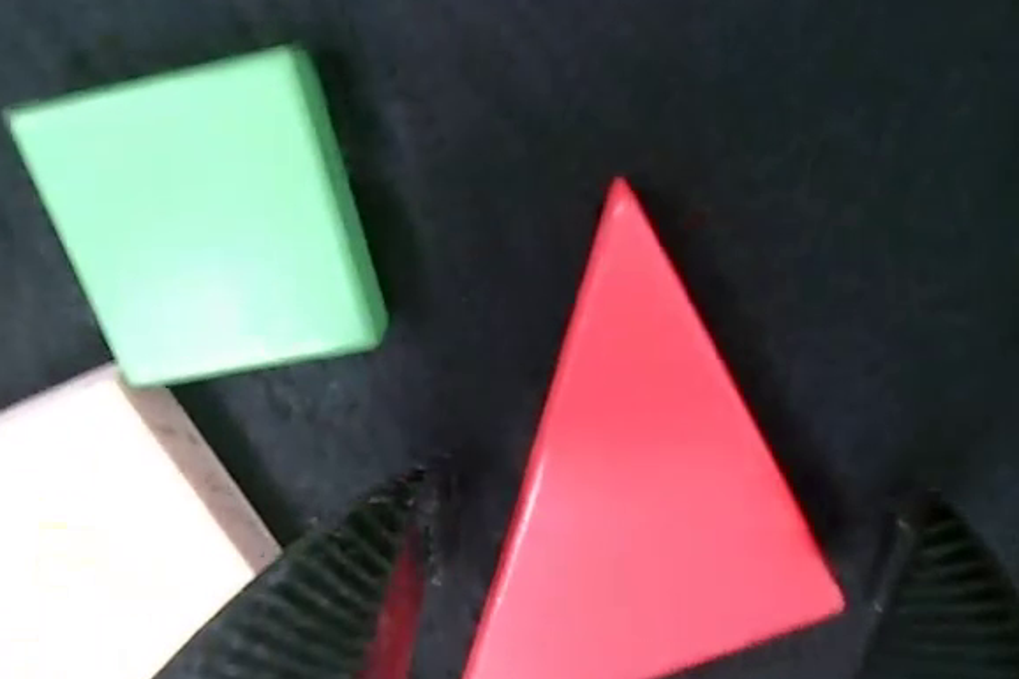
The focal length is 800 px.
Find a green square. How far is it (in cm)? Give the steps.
Position in the image: (194, 189)
Edges: (164, 75), (232, 369)
Apparent size = √((232 - 164)² + (369 - 75)²) = 302 px
Physical size ≈ 3.6 cm
Distance = focal length · physical size / apparent size = 800 · 3.6 / 302 = 9.5 cm
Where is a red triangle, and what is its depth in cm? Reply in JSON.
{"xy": [661, 554], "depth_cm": 11.6}
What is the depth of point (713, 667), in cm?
13.5
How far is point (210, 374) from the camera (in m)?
0.107
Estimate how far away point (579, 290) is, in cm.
10.6
